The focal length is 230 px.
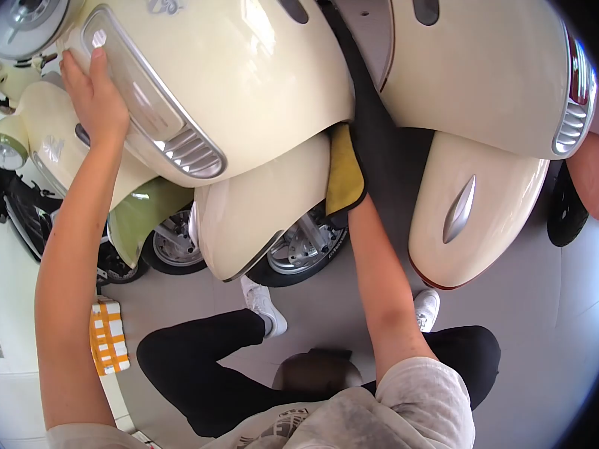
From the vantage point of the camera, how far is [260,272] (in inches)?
22.03

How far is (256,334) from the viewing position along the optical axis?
697mm

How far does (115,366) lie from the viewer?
1.077 metres

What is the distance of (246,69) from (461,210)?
14.04 inches

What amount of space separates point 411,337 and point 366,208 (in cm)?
22.3

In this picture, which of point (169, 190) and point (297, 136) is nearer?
point (297, 136)

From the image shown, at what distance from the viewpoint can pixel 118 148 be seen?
7.59 inches

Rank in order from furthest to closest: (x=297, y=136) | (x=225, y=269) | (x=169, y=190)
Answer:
(x=169, y=190) > (x=225, y=269) > (x=297, y=136)

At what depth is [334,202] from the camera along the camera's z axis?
419 millimetres

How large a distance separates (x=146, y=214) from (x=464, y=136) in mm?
813

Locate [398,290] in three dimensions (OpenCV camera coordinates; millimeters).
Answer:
(161, 104, 334)

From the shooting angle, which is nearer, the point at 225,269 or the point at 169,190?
the point at 225,269

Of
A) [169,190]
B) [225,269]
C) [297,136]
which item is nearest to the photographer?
[297,136]

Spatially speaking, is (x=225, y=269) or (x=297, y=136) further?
(x=225, y=269)

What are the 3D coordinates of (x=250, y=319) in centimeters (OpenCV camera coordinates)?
(-15.9, 32.0, 71.5)

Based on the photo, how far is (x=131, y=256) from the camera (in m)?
0.651

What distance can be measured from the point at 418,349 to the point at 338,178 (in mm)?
307

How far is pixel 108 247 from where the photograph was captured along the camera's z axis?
835 mm

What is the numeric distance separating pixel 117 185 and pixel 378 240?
0.635 metres

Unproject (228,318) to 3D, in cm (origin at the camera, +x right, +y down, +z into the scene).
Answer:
(-22.8, 31.0, 68.4)

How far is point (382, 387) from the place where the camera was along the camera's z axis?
0.772 ft

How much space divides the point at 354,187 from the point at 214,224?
26.6cm

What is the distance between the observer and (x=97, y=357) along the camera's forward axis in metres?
0.975
